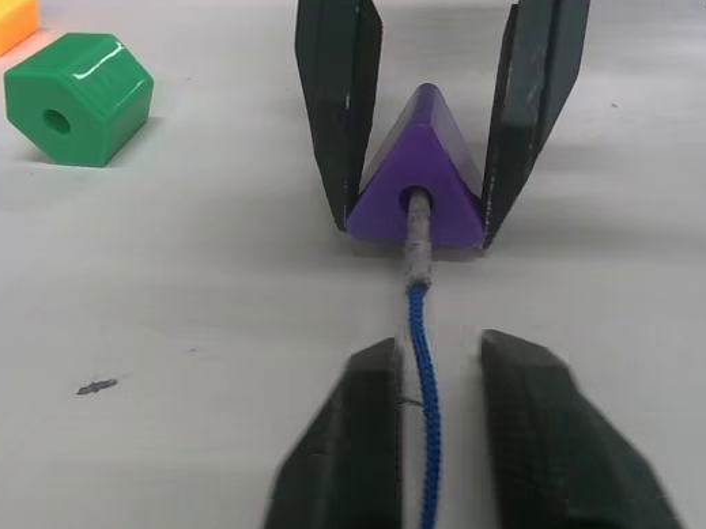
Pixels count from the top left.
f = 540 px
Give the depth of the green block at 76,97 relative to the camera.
about 14.5cm

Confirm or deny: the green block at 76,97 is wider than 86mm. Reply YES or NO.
NO

